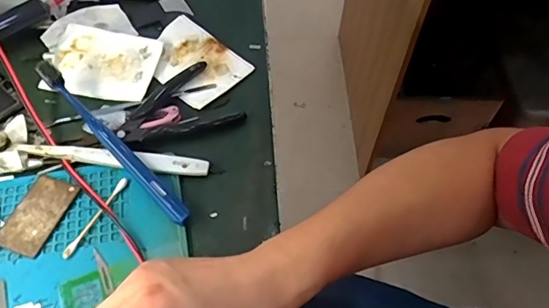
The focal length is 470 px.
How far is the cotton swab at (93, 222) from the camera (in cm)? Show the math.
Edges: (127, 178), (63, 258)
True size ≈ 7.8 cm
Apparent size = √((127 - 63)² + (258 - 178)²) = 102 px
Depth = focal length · true size / apparent size = 470 · 7.8 / 102 = 35.9 cm
